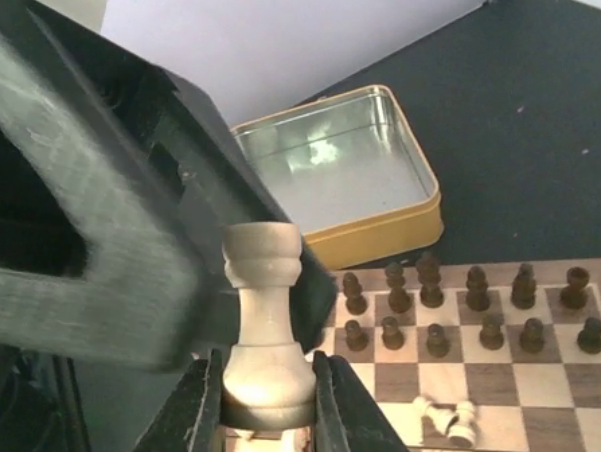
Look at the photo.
**Is the separation between point (104, 412) and the camera under 33 cm?
[1] No
[2] Yes**
1

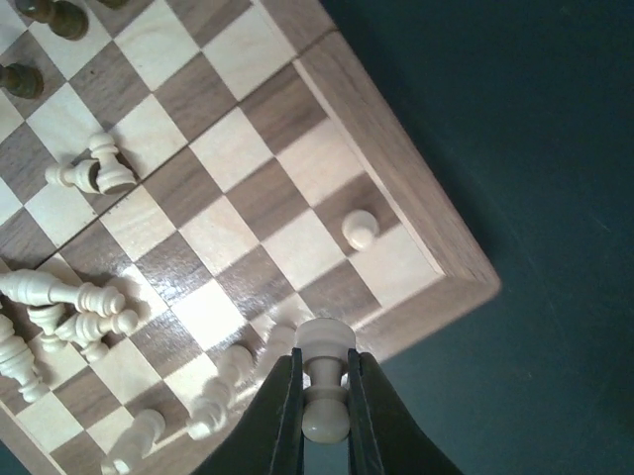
**Is the separation between point (514, 335) and the camera under 50 cm?
[1] No
[2] Yes**
2

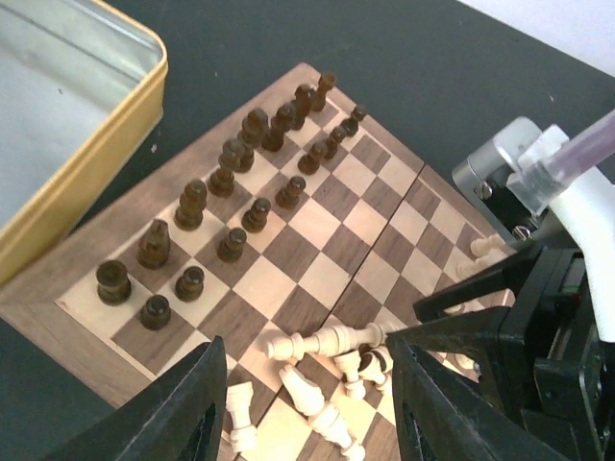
**Is the separation between point (502, 90) and the camera under 80 cm?
[1] No
[2] Yes**
2

